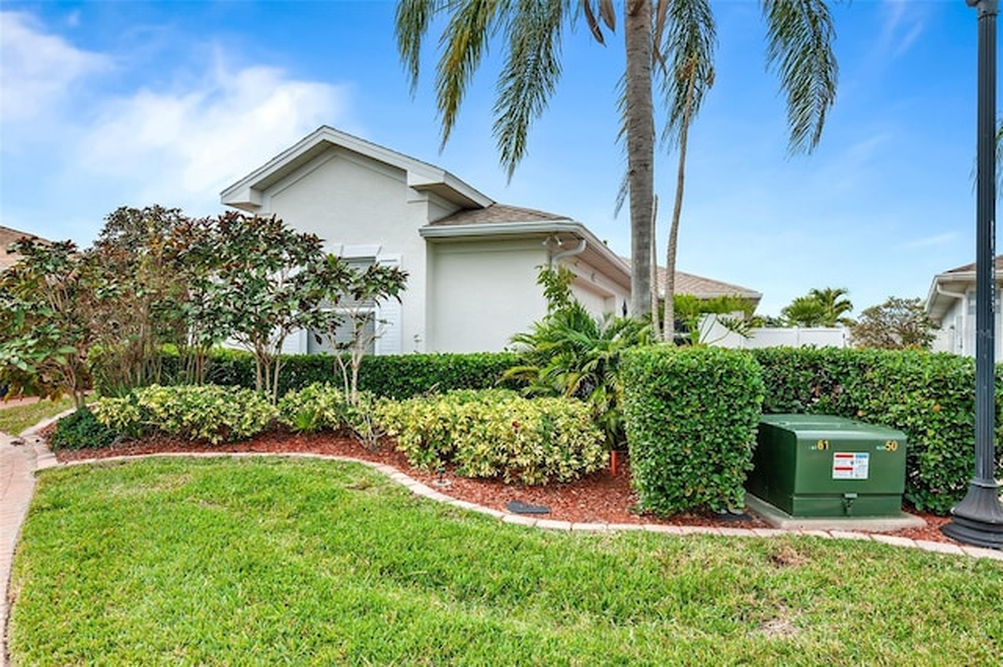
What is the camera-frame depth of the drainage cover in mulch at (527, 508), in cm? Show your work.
Edge pixels: (506, 505), (549, 512)
True span parallel to the image plane ≈ 37.4 cm
Apparent span = √((549 − 506)² + (512 − 505)²) = 44 px
Focal length ≈ 560 px
Distance = focal length × true span ÷ apparent span = 560 × 37.4 ÷ 44 = 476.0 cm
